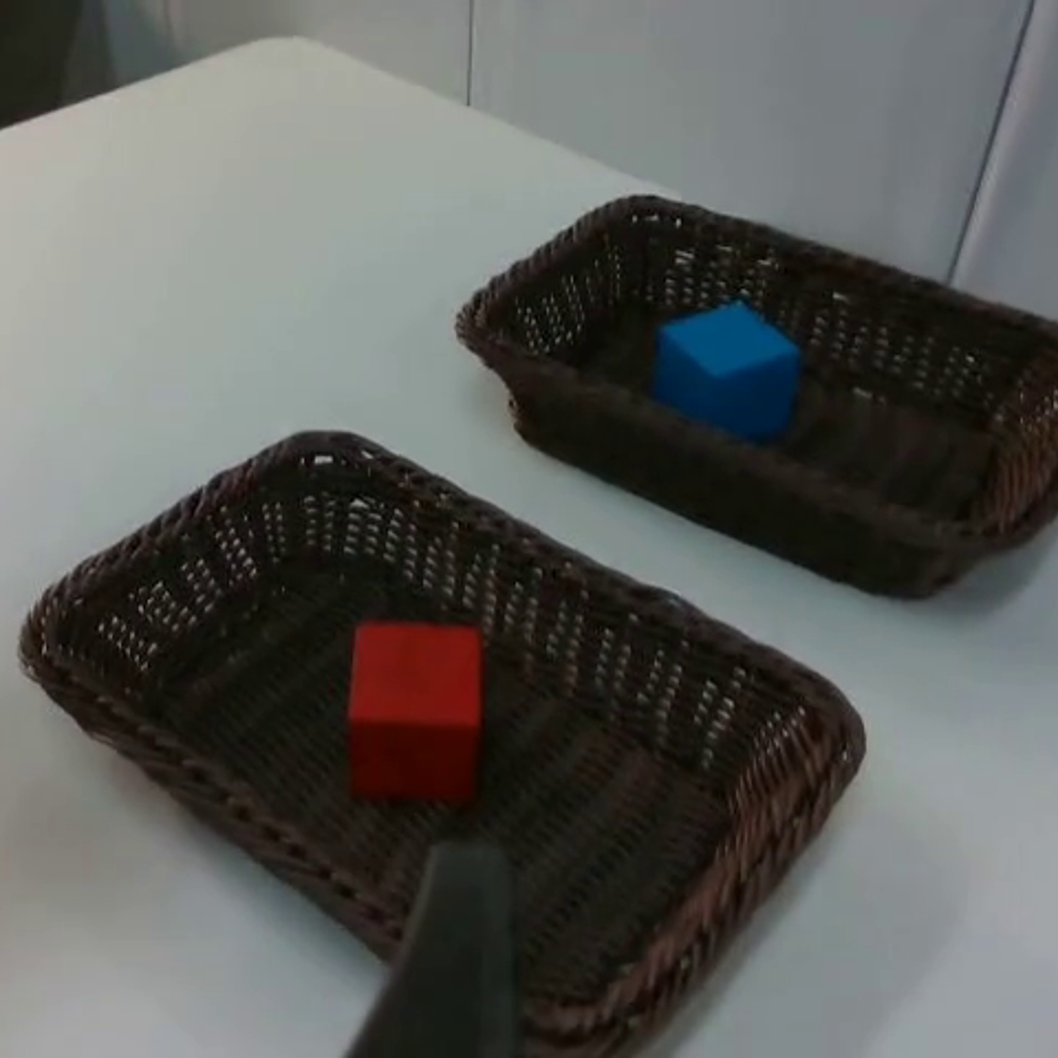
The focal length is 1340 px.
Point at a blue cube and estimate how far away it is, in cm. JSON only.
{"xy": [730, 369], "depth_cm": 65.1}
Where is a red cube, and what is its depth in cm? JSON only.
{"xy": [415, 677], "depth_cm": 51.3}
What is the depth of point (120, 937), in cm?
49.9
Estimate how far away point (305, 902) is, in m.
0.510
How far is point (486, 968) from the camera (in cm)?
9.0
